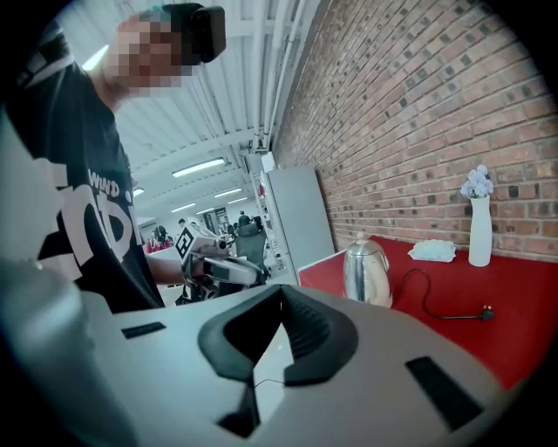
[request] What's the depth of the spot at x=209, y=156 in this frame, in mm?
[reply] It's about 2910 millimetres away.
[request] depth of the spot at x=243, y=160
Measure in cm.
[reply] I'd say 335.0 centimetres.
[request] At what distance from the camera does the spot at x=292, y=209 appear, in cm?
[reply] Somewhere near 130.7 centimetres.
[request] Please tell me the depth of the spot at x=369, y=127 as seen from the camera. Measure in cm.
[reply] The depth is 61.3 centimetres.
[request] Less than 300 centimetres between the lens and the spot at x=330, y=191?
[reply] Yes
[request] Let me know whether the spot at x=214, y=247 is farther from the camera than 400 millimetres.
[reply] No
